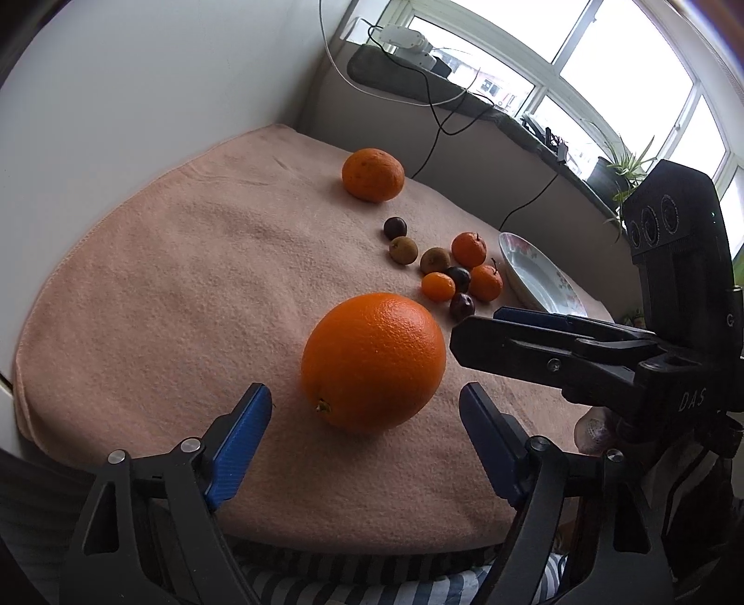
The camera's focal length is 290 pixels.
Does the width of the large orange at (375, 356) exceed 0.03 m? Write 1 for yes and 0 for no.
1
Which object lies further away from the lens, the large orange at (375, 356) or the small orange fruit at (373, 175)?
The small orange fruit.
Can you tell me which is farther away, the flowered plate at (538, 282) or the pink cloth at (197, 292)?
The flowered plate.
